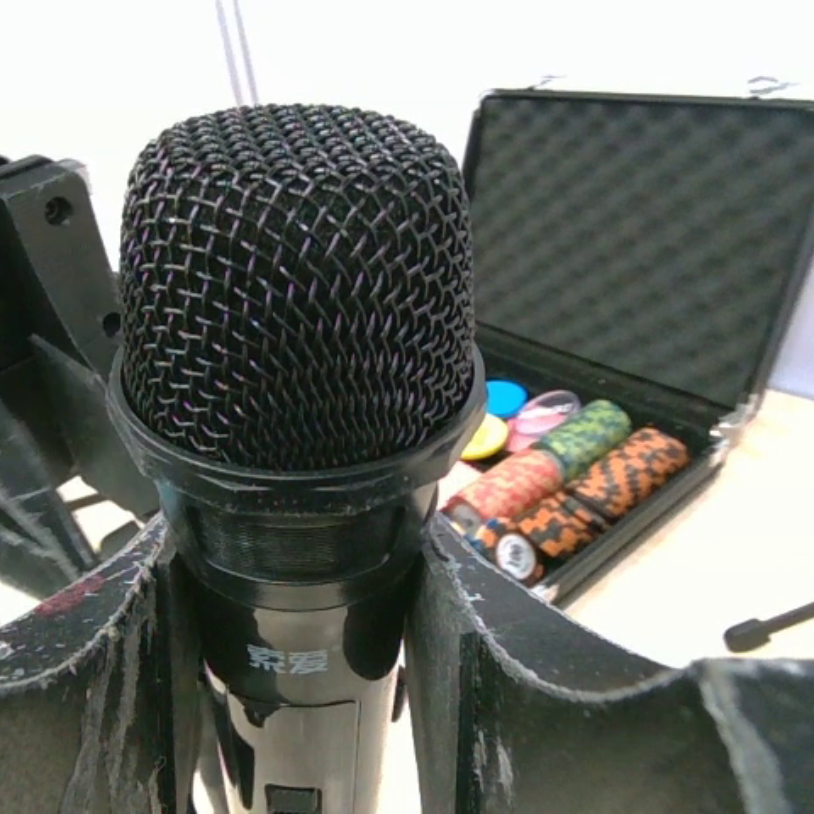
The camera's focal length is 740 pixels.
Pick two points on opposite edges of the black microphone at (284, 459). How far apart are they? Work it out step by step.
Physical size ≈ 4.0 cm
Endpoints: (134, 459), (455, 459)
Apparent size = 455 − 134 = 321 px
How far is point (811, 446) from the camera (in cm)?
51.9
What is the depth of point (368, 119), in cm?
8.8
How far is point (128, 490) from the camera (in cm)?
20.9
